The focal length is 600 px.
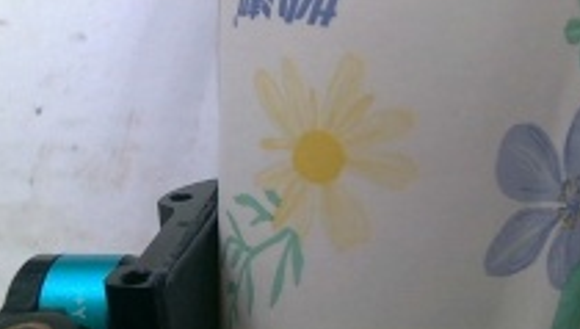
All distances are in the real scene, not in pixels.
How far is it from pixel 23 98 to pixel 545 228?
0.656ft

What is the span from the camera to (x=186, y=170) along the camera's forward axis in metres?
0.20

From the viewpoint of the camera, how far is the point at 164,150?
20.1cm

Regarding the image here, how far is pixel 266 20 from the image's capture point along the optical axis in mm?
62

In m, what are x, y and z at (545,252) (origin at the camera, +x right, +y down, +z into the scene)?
(0.026, 0.009, 0.059)

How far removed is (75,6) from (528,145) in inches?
8.35

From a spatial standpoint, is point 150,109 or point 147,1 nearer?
point 150,109

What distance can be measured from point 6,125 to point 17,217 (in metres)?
0.04

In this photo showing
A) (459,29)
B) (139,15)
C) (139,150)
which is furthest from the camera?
(139,15)

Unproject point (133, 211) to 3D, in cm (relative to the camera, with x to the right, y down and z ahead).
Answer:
(-4.8, 1.5, 19.2)

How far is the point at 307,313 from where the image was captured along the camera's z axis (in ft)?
0.21

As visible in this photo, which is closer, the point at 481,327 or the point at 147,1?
the point at 481,327

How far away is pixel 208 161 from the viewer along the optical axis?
0.20 metres

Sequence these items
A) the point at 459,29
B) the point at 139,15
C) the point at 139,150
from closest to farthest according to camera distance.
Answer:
the point at 459,29 < the point at 139,150 < the point at 139,15

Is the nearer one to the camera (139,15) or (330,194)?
(330,194)

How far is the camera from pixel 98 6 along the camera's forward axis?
23.4 centimetres

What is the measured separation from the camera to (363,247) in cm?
6.0

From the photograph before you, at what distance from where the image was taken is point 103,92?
0.706ft

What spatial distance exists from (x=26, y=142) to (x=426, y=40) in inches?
7.22

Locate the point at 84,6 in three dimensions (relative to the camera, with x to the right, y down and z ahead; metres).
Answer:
(-0.075, -0.058, 0.234)

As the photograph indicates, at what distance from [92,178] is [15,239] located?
0.098 feet

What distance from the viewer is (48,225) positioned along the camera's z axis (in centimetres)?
19.4
